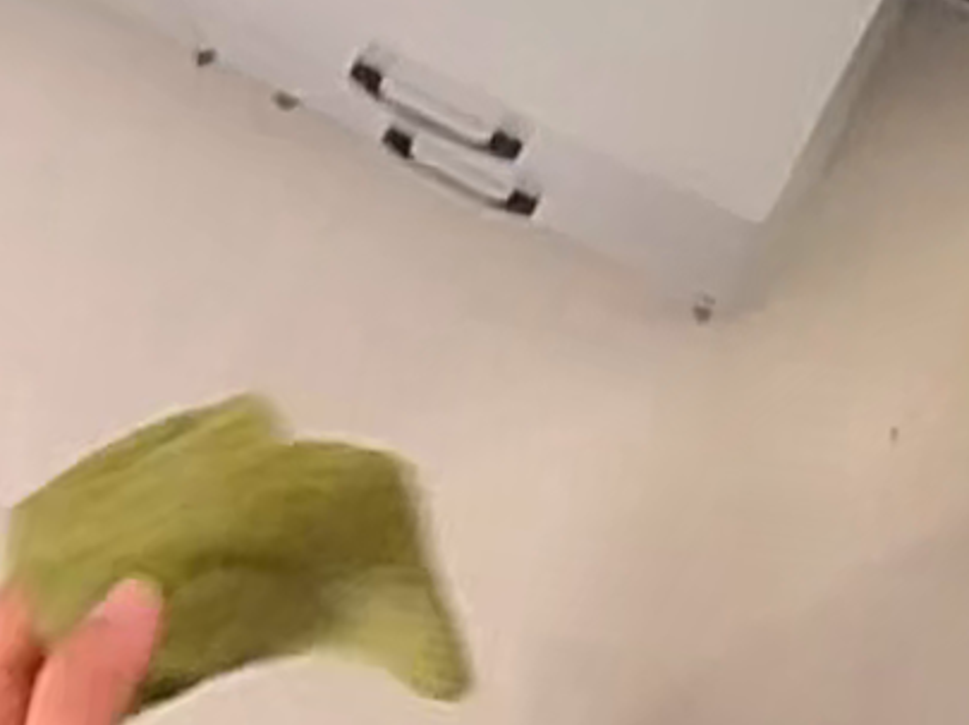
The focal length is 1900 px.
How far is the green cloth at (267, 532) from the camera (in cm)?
56.6
